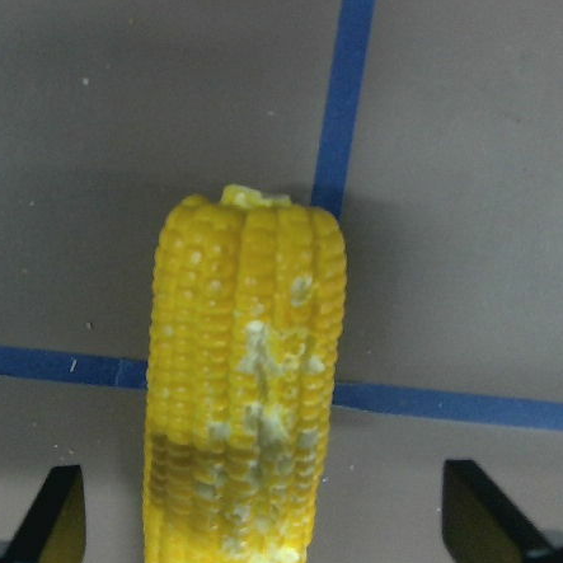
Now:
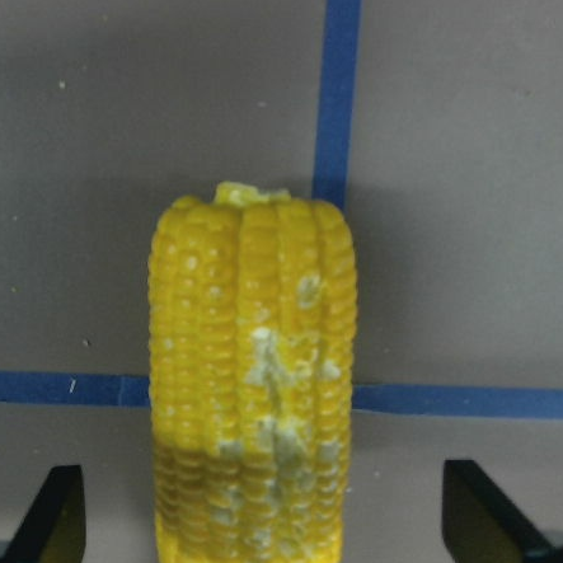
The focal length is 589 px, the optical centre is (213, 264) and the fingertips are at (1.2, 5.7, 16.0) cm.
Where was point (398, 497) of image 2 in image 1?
[370, 489]
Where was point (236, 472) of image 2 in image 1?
[222, 452]
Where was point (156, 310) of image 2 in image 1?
[160, 299]
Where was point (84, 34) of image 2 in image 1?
[110, 35]
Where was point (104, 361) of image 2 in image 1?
[105, 344]
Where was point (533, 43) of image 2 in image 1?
[528, 74]
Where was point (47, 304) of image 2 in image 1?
[56, 286]
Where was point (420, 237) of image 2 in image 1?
[408, 247]
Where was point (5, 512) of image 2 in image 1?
[1, 477]
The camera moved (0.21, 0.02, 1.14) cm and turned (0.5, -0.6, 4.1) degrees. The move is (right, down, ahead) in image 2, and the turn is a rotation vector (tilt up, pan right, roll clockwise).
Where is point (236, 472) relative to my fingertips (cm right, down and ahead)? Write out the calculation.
Match in image 1: (222, 452)
Lens distortion: small
Corrected for the turn = (222, 452) rotated by (-0.5, 0.6, -4.1) degrees = (242, 456)
Disparity in y = 456 - 472 = -16 px
Pixels from centre = 456 - 264 = 192 px
Depth = (focal length · move down - pixels from centre · move ahead) / disparity = (589 · 0.02 - 192 · 1.14) / (-16) = (11.78 - 218.88) / (-16) = -207.1 / (-16) = 12.9 cm
Right of the camera = (x - centre x) · depth / focal length = (236 - 213) · 12.9 / 589 = 0.5 cm
Down from the camera = (y - centre y) · depth / focal length = (472 - 264) · 12.9 / 589 = 4.6 cm
From the fingertips = (right, down, depth) - fingertips = (0.5, 4.6, 12.9) - (1.2, 5.7, 16.0) = (-0.7, -1.1, -3.1) cm
Between the fingers? maybe
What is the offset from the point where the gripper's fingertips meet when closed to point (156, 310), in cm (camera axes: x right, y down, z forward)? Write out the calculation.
Match in image 1: (160, 299)
Lens distortion: small
Corrected for the turn = (160, 299) rotated by (-0.5, 0.6, -4.1) degrees = (169, 308)
Disparity in x = 169 - 156 = 13 px
Pixels from centre = 169 - 213 = -44 px
Depth = (focal length · move right - pixels from centre · move ahead) / disparity = (589 · 0.21 - (-44) · 1.14) / 13 = (123.69 - (-50.16)) / 13 = 173.85 / 13 = 13.4 cm
Right of the camera = (x - centre x) · depth / focal length = (156 - 213) · 13.4 / 589 = -1.3 cm
Down from the camera = (y - centre y) · depth / focal length = (310 - 264) · 13.4 / 589 = 1.0 cm
From the fingertips = (right, down, depth) - fingertips = (-1.3, 1.0, 13.4) - (1.2, 5.7, 16.0) = (-2.5, -4.7, -2.6) cm
Between the fingers? no
